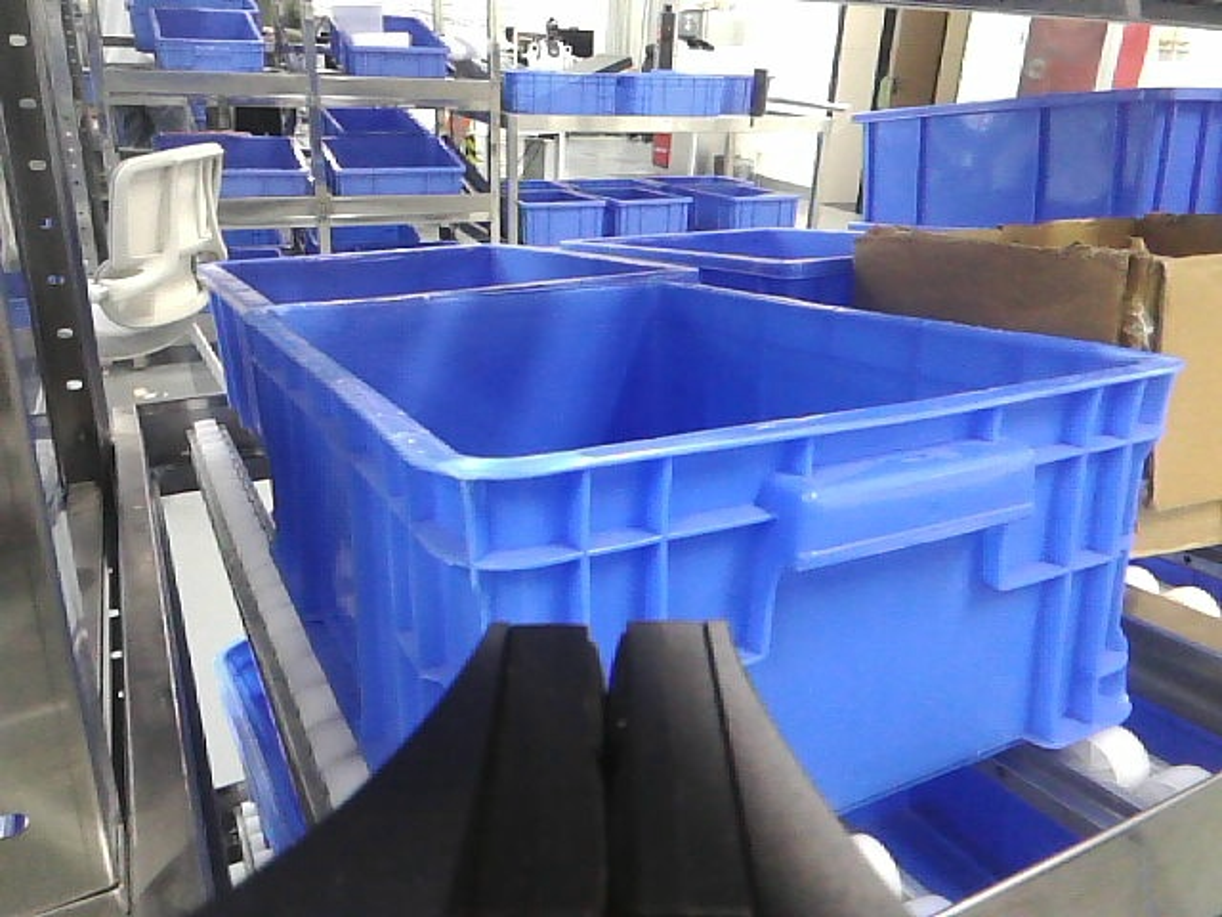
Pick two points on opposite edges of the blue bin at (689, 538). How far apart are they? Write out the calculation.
Real size ≈ 42.6 cm
Edge pixels: (275, 499), (1121, 579)
Size in the image = sqrt((1121 - 275)^2 + (579 - 499)^2) = 850 px
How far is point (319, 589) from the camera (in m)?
0.48
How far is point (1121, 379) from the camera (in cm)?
36.7
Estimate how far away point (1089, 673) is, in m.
0.40
